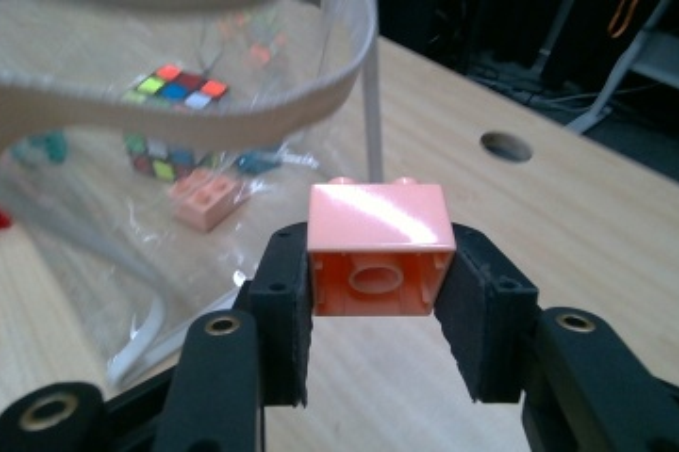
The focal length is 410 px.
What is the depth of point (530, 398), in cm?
7.1
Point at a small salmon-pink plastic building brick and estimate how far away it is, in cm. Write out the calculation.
Location: (380, 247)
Edge pixels: (308, 249), (455, 249)
Apparent size = 455 - 308 = 147 px
Actual size ≈ 3.0 cm
Distance from the camera = focal length * actual size / apparent size = 410 * 3.0 / 147 = 8.4 cm
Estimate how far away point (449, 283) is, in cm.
8.9
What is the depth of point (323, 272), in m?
0.090
